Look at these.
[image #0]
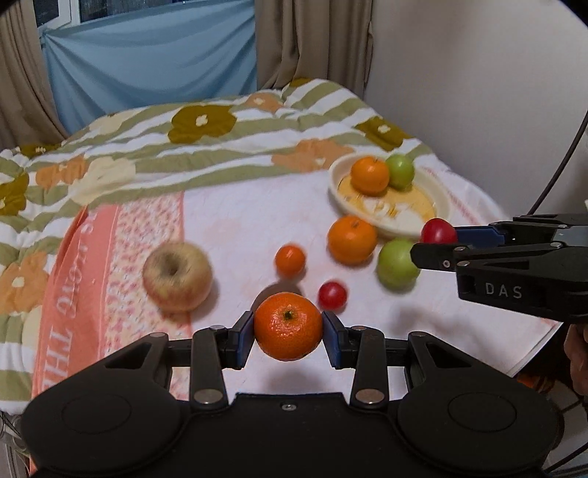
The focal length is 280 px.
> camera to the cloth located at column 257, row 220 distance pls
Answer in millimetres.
~367 mm.
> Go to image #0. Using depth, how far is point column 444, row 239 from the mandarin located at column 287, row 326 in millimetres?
~131 mm.
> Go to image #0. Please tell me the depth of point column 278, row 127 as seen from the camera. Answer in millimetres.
~860 mm.
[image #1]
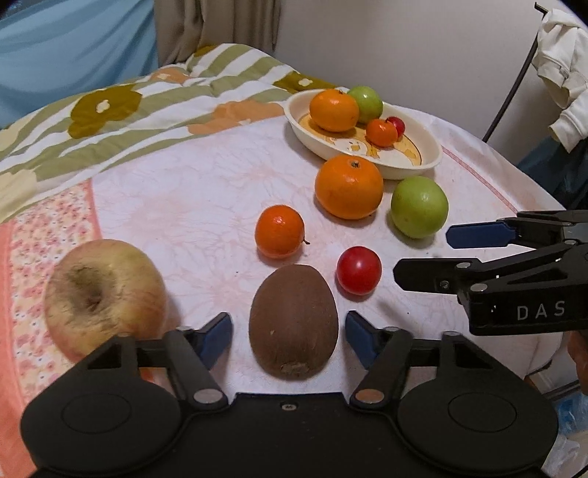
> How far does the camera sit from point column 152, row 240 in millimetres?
~194 mm.
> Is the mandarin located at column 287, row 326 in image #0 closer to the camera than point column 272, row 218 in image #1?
Yes.
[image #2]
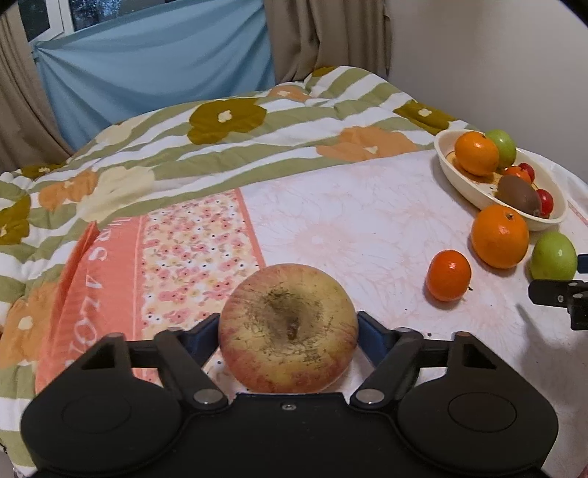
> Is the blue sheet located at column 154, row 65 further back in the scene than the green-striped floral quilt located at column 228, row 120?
Yes.
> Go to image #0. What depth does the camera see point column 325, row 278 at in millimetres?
~312 mm.
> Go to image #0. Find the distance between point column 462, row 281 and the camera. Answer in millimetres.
~119 mm.
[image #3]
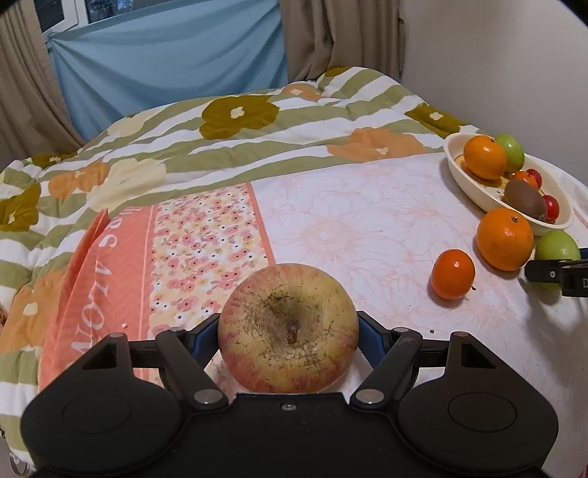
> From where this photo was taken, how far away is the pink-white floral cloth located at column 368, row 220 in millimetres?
~243 mm.
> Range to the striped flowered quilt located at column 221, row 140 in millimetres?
~742 mm.
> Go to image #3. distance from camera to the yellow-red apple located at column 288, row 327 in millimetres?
~116 mm.
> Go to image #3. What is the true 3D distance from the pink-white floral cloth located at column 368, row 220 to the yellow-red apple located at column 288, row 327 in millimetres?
~159 mm.
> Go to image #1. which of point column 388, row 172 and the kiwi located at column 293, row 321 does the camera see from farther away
Point column 388, row 172.
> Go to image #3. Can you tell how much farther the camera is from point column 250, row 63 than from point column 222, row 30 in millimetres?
~174 mm.
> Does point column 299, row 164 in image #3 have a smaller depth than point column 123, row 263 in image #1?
No.
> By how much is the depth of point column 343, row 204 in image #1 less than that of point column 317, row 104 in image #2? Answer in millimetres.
659 mm.
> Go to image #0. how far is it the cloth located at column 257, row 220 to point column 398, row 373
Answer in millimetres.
~256 mm.
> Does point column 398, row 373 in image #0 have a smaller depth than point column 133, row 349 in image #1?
No.
